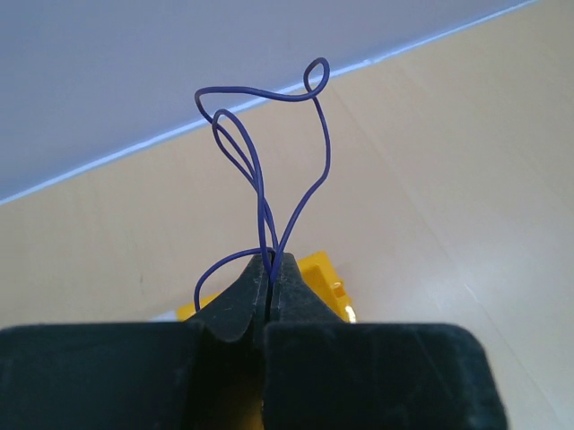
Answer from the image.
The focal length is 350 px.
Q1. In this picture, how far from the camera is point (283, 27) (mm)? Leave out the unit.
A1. 367

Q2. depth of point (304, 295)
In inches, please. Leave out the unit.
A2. 3.8

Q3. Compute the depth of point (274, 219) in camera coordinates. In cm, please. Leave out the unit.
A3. 36.7

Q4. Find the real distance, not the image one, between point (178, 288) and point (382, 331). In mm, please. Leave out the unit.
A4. 334

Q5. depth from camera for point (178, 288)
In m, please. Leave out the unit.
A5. 0.342

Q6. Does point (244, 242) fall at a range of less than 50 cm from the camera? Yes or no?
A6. yes

